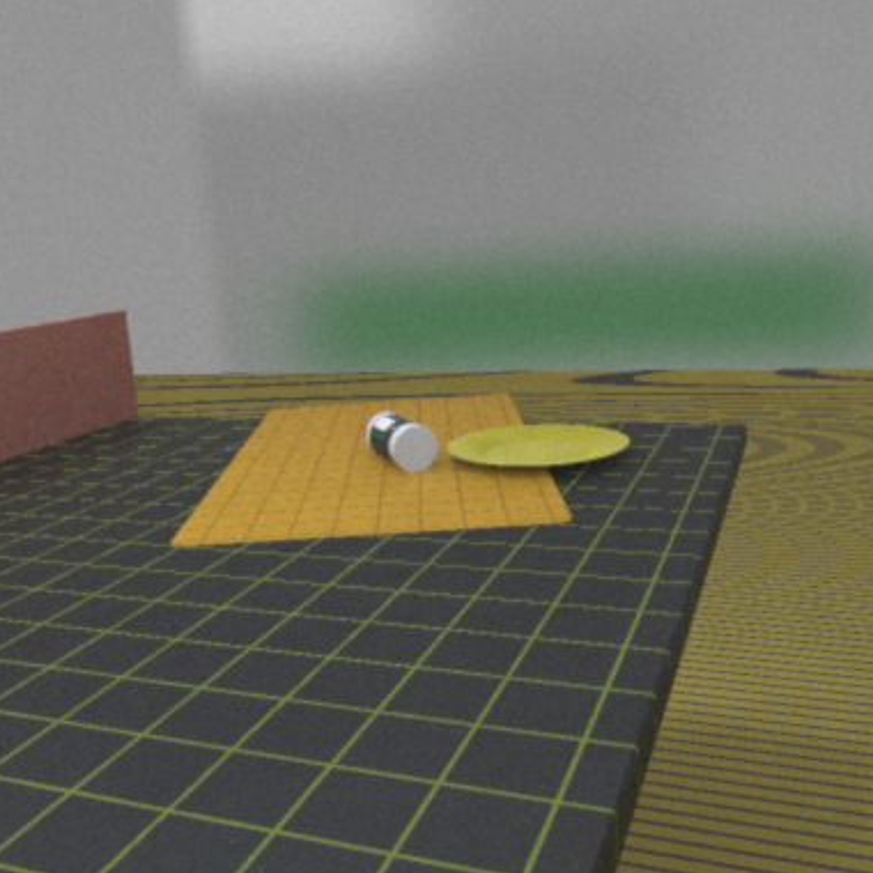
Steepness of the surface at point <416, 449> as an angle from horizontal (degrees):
90
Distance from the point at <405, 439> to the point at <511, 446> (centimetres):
14
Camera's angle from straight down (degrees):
78
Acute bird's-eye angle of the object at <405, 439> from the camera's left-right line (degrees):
67
